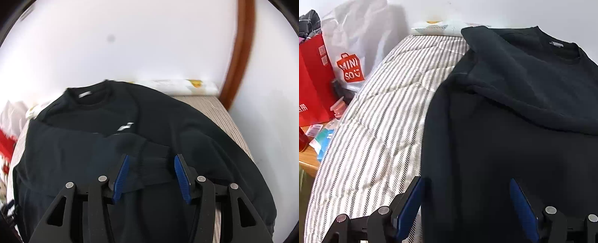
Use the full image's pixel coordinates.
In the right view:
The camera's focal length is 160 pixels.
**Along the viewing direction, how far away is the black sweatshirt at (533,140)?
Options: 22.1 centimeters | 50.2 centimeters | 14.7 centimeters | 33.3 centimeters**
14.7 centimeters

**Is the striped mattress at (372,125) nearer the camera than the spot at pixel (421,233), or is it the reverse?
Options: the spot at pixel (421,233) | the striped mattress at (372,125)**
the spot at pixel (421,233)

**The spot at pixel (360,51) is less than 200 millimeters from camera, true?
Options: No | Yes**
No

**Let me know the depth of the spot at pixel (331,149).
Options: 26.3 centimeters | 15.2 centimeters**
15.2 centimeters

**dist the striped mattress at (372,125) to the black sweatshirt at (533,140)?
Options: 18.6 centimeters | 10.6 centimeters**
18.6 centimeters

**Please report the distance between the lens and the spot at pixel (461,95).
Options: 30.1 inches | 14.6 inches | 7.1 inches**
7.1 inches

